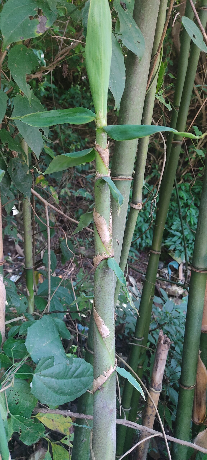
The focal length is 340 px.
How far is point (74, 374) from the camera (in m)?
0.748
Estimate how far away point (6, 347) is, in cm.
76.7
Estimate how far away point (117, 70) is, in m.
0.630
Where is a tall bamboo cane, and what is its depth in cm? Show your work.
Position in the image: (28, 244)
Opposite edges: (24, 140), (30, 313)
Span in pixels = √((30 − 24)² + (313 − 140)²) = 173 px
True span ≈ 59.8 cm
Distance = focal length × true span / span in pixels = 340 × 59.8 / 173 = 117.5 cm
